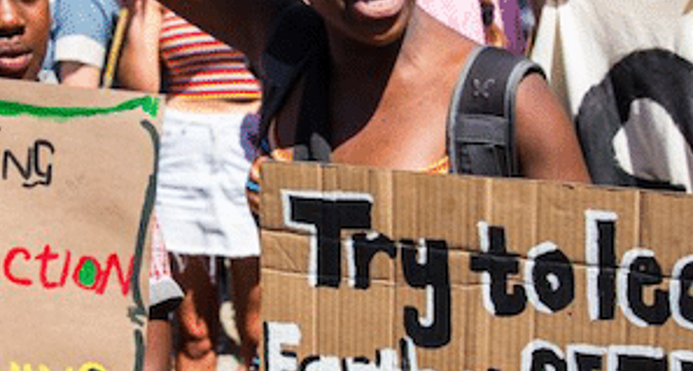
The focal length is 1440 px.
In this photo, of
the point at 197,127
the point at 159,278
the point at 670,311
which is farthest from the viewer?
the point at 197,127

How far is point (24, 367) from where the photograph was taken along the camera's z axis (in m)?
2.10

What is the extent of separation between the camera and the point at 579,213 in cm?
186

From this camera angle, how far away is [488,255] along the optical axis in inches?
75.0

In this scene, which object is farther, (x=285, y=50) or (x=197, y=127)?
(x=197, y=127)

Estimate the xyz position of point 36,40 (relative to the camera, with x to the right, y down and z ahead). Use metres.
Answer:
(-0.53, -0.25, 2.44)

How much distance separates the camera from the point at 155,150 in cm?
203

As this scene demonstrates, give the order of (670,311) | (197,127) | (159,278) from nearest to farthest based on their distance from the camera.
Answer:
(670,311), (159,278), (197,127)

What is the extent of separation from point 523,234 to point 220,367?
14.8 feet

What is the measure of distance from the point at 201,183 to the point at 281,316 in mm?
2718

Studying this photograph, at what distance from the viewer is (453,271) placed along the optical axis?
6.30 feet

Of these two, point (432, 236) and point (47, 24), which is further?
point (47, 24)

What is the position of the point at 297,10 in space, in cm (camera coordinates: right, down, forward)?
(-8, -29, 239)

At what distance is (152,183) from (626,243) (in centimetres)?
66

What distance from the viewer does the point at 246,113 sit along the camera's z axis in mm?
4667

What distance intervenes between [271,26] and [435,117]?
396 millimetres

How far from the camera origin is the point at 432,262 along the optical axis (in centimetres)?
193

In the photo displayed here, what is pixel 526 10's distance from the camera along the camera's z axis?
551 centimetres

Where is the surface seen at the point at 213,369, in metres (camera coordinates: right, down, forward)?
(-0.44, 0.60, 4.73)

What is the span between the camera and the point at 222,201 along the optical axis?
466 centimetres

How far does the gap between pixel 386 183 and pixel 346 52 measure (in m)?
0.38

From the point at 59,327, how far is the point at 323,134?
500 millimetres

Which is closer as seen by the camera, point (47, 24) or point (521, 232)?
point (521, 232)
